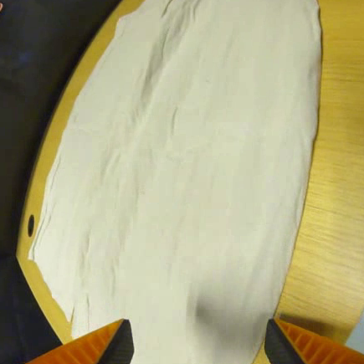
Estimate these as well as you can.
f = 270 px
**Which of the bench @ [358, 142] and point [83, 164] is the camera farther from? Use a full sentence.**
Looking at the bench @ [358, 142] and point [83, 164], the one further back is point [83, 164].

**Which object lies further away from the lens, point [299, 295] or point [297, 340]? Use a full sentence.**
Measured from the camera, the farther of point [299, 295] and point [297, 340] is point [299, 295].

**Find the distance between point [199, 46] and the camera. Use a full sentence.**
From where the picture was taken, point [199, 46] is about 247 millimeters away.

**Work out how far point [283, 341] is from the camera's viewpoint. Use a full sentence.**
The camera sees point [283, 341] at a depth of 99 millimeters.

